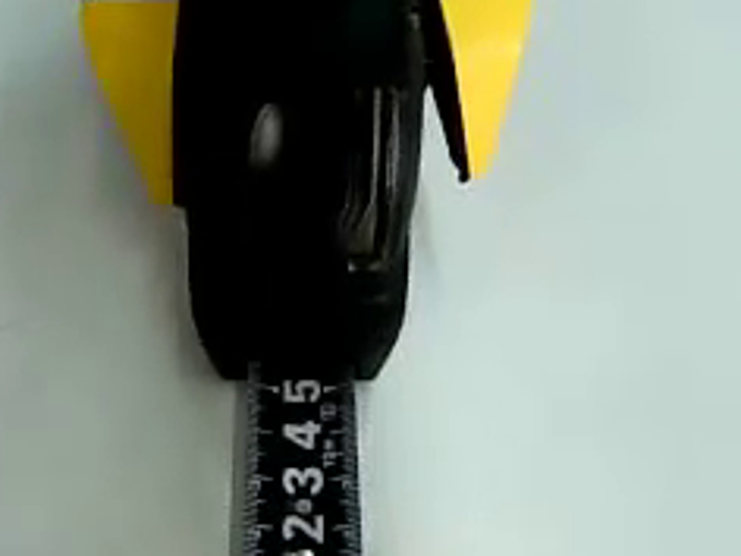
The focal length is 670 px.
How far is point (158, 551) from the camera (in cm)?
13.0
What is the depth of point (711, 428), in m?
0.141
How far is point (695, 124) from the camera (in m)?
0.204
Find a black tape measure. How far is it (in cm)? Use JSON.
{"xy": [302, 466], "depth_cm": 12.6}
